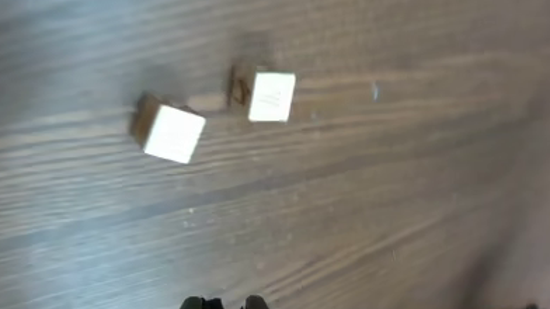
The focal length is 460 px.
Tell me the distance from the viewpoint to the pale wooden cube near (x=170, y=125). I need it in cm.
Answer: 26.2
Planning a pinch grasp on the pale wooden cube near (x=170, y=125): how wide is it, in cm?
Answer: 4.0
